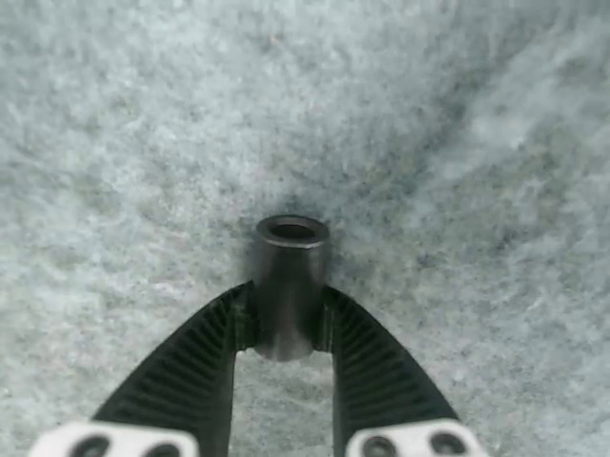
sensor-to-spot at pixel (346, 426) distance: 81 millimetres
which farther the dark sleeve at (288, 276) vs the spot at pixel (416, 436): the dark sleeve at (288, 276)
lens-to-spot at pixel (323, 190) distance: 109 millimetres
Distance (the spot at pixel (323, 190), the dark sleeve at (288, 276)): 24 millimetres
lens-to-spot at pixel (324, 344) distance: 113 millimetres
